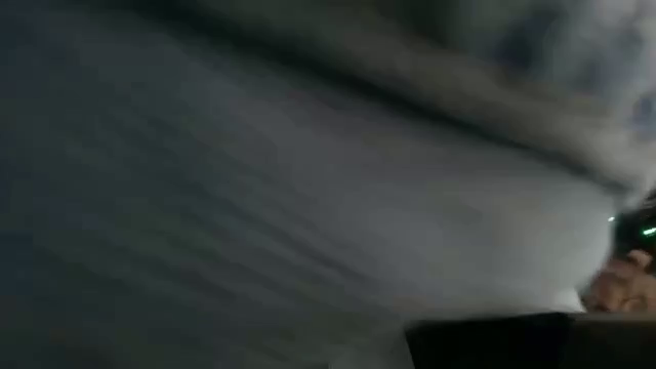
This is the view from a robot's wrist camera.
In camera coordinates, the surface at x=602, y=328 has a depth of 0.03 metres.
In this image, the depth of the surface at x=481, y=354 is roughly 0.05 metres.
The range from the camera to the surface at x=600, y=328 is 0.03 metres.
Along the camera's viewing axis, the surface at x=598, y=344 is 0.04 metres out.
